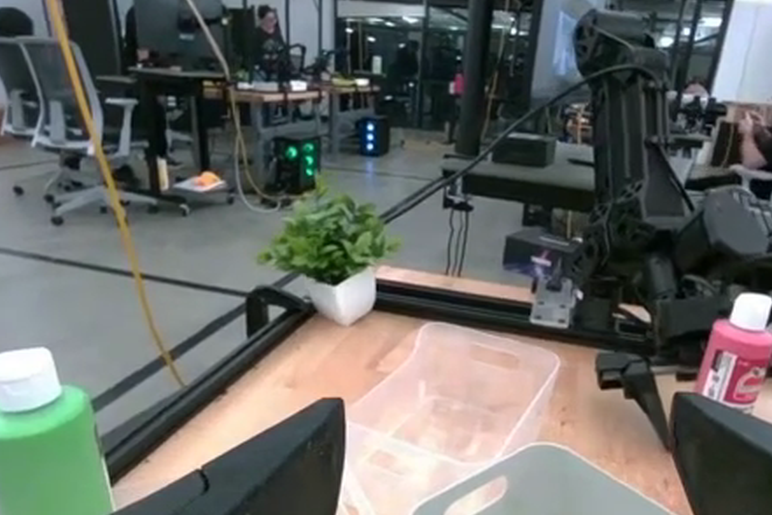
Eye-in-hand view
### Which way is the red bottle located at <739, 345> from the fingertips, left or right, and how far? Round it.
22 cm right

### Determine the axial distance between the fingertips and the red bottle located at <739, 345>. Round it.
about 33 cm

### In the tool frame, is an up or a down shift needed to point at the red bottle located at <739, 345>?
down

